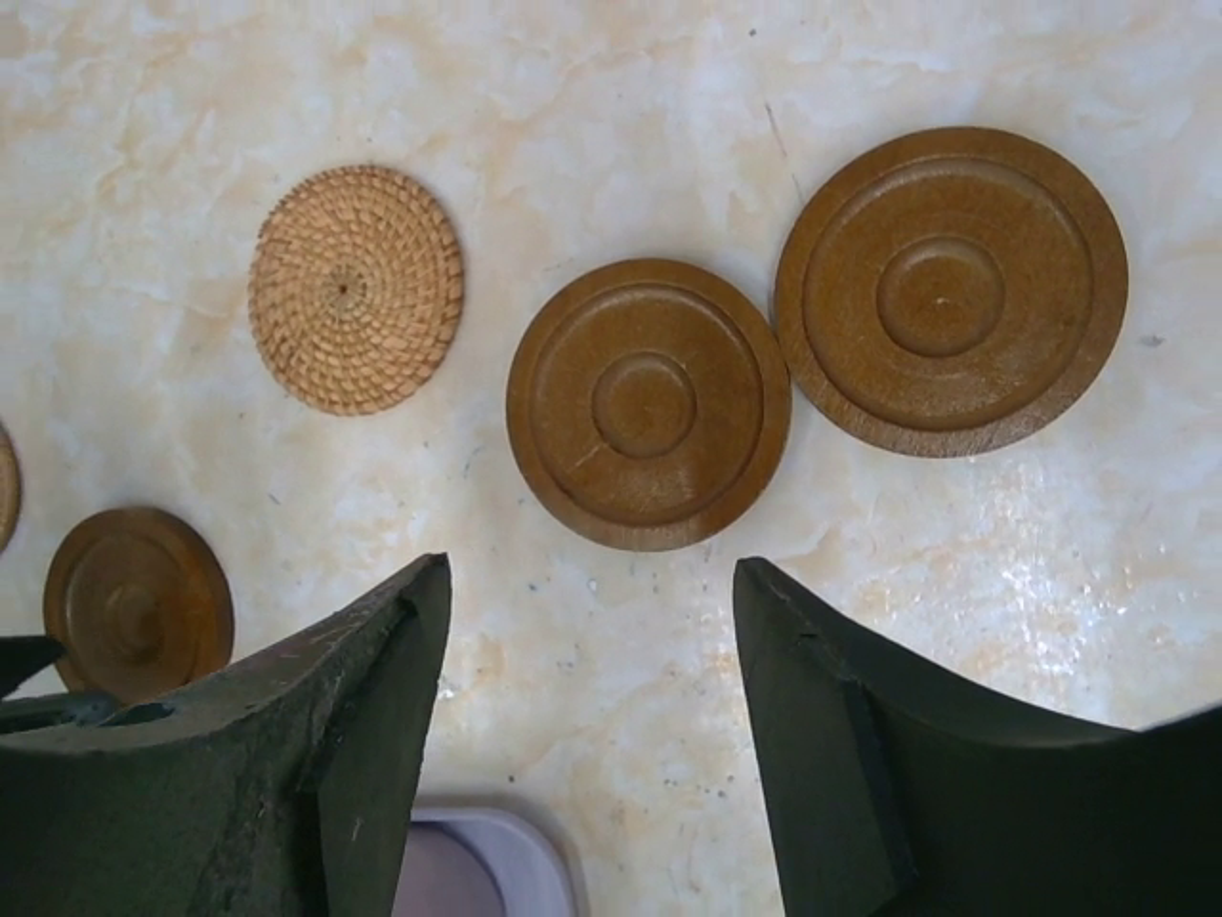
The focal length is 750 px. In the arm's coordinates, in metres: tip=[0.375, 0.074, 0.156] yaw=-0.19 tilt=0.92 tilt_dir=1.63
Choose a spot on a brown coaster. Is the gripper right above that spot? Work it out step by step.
Brown coaster: at (951, 276)
Where the gripper would land: (706, 522)
Error right in the picture ≈ 0.083 m
Error up in the picture ≈ 0.085 m
Picture right, in the arm's axes = (cos(yaw), sin(yaw)) = (cos(-0.19), sin(-0.19)) = (0.982, -0.189)
Picture up, in the arm's axes = (-sin(yaw), cos(yaw)) = (0.189, 0.982)
Move = error right · picture right + error up · picture up = 0.083 · (0.982, -0.189) + 0.085 · (0.189, 0.982) = (0.098, 0.068) m
New position = tip + move = (0.375, 0.074) + (0.098, 0.068) = (0.473, 0.142) m
Distance to move = √(0.098² + 0.068²) = 0.119 m
Lined up (within 0.02 m)? 0.119 ≥ 0.02, so no
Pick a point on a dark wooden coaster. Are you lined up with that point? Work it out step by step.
Dark wooden coaster: at (138, 602)
Where the gripper would land: (706, 522)
Error right in the picture ≈ -0.277 m
Error up in the picture ≈ -0.047 m
Picture right, in the arm's axes = (cos(yaw), sin(yaw)) = (cos(-0.19), sin(-0.19)) = (0.982, -0.189)
Picture up, in the arm's axes = (-sin(yaw), cos(yaw)) = (0.189, 0.982)
Move = error right · picture right + error up · picture up = -0.277 · (0.982, -0.189) + (-0.047) · (0.189, 0.982) = (-0.281, 0.006) m
New position = tip + move = (0.375, 0.074) + (-0.281, 0.006) = (0.094, 0.080) m
Distance to move = √((-0.281)² + 0.006²) = 0.281 m
Lined up (within 0.02 m)? 0.281 ≥ 0.02, so no
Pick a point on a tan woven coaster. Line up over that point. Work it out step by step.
Tan woven coaster: at (358, 258)
Where the gripper would land: (706, 522)
Error right in the picture ≈ -0.150 m
Error up in the picture ≈ 0.109 m
Picture right, in the arm's axes = (cos(yaw), sin(yaw)) = (cos(-0.19), sin(-0.19)) = (0.982, -0.189)
Picture up, in the arm's axes = (-sin(yaw), cos(yaw)) = (0.189, 0.982)
Move = error right · picture right + error up · picture up = -0.150 · (0.982, -0.189) + 0.109 · (0.189, 0.982) = (-0.127, 0.135) m
New position = tip + move = (0.375, 0.074) + (-0.127, 0.135) = (0.248, 0.209) m
Distance to move = √((-0.127)² + 0.135²) = 0.185 m
Lined up already (within 0.02 m)? 0.185 ≥ 0.02, so no
